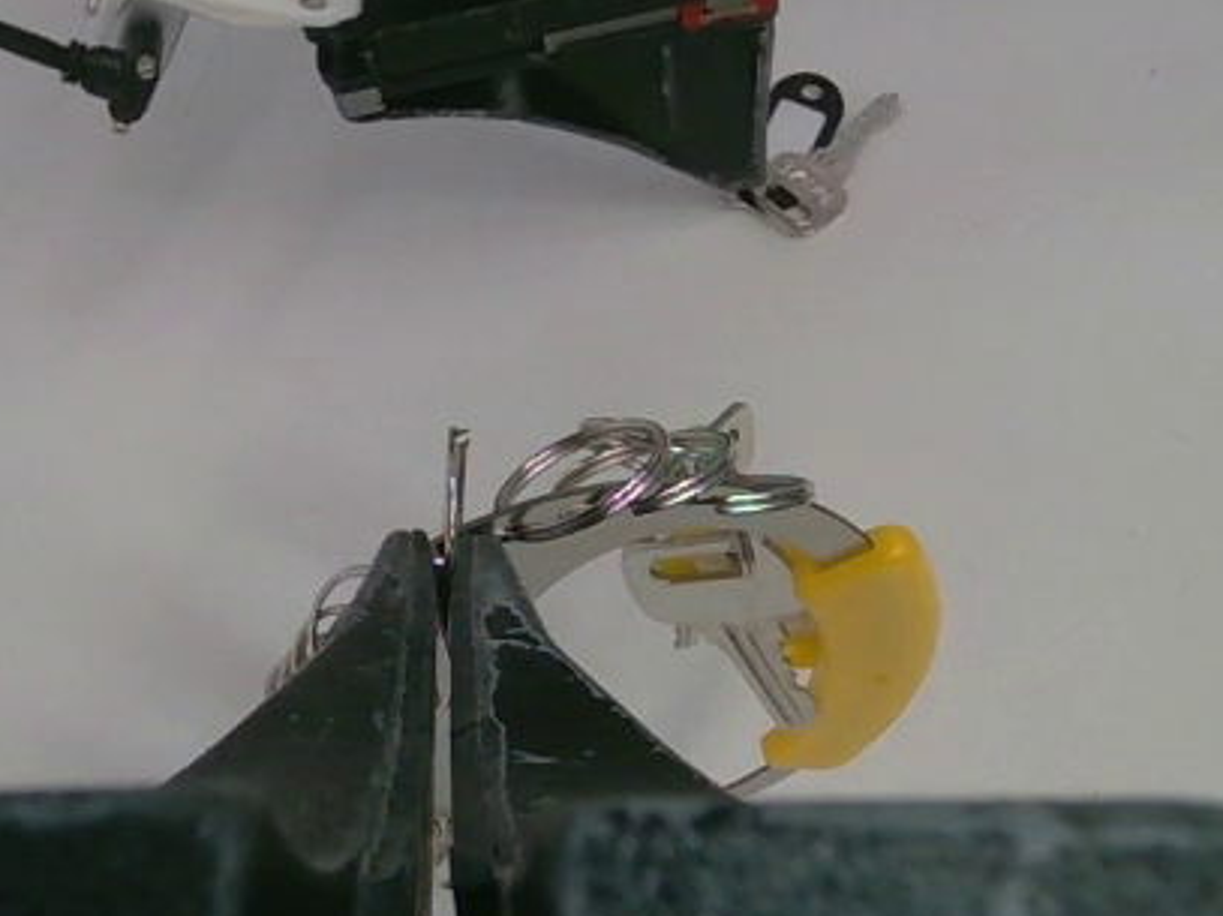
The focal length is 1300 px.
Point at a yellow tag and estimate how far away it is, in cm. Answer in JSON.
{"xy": [872, 593], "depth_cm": 17.2}
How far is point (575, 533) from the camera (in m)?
0.147
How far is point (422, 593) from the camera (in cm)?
12.2
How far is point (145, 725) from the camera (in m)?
0.355
